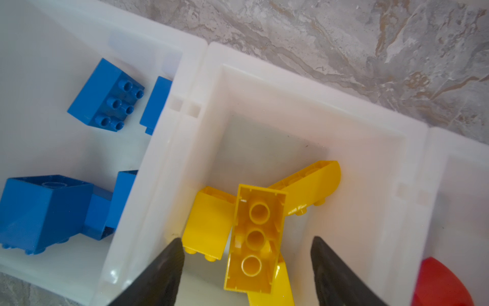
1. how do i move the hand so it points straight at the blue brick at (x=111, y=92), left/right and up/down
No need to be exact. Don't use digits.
One hundred six millimetres to the left / sixty-five millimetres up
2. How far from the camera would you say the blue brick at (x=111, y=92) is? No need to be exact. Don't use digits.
One hundred thirty-five millimetres
